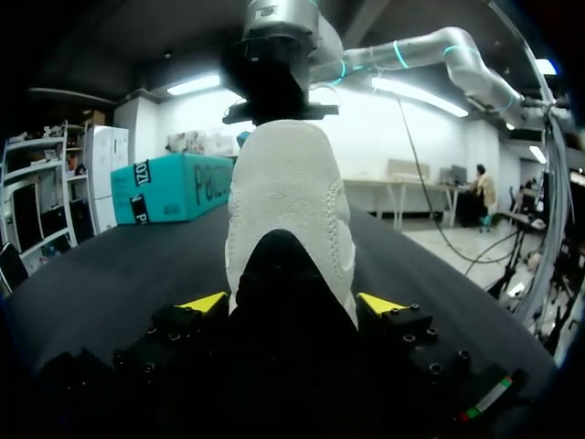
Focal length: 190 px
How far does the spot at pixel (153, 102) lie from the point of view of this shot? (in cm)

241.7 cm

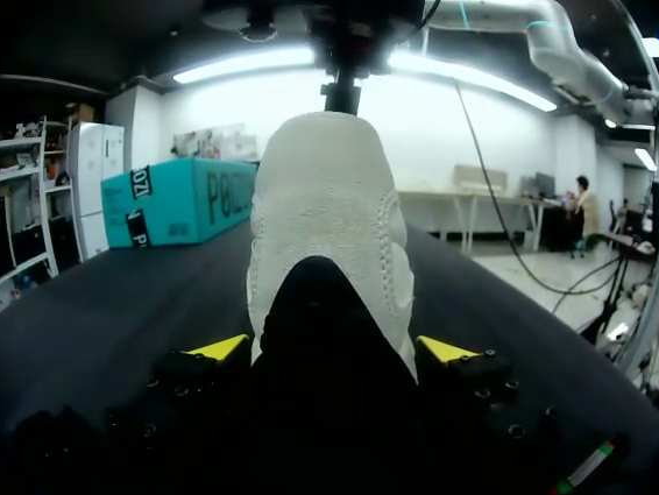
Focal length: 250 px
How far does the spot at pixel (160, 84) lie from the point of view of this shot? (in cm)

241.3 cm

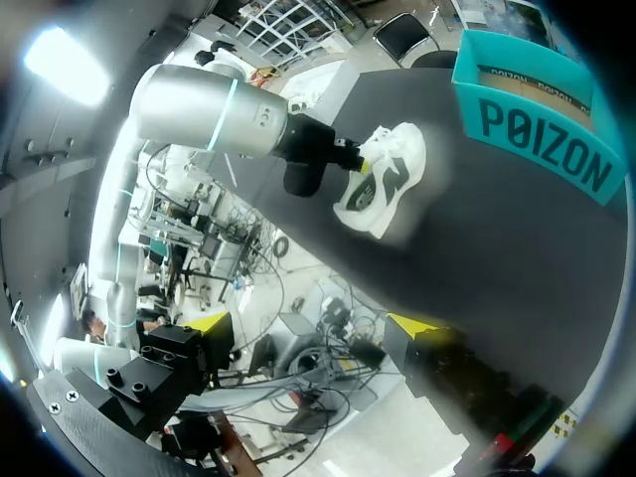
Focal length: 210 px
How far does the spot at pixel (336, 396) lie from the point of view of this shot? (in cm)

79.9 cm

